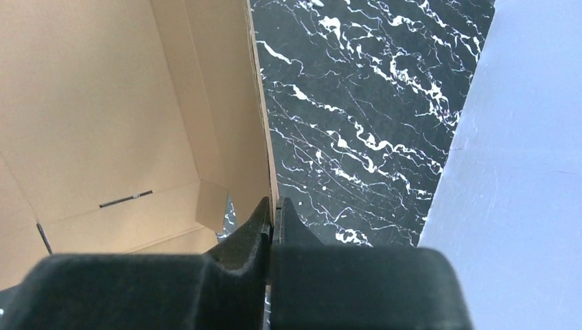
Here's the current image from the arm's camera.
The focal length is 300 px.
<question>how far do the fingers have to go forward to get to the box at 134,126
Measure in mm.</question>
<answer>168 mm</answer>
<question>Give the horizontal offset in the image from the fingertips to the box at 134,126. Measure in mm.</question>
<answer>166 mm left</answer>
